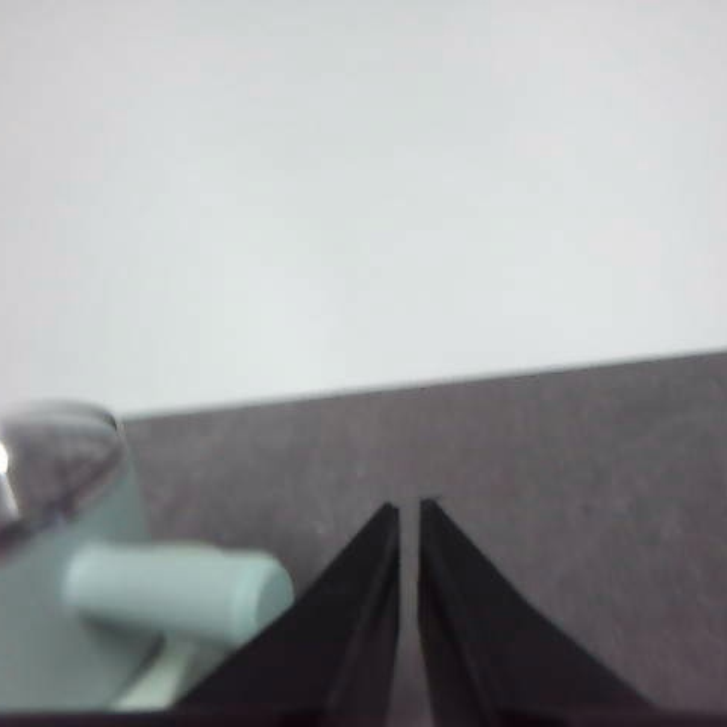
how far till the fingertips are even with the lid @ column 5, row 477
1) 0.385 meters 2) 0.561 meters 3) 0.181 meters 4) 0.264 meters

3) 0.181 meters

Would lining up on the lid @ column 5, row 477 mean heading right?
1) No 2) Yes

1) No

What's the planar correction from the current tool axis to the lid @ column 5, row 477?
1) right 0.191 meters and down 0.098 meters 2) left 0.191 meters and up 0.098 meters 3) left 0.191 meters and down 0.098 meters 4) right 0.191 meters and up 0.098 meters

3) left 0.191 meters and down 0.098 meters

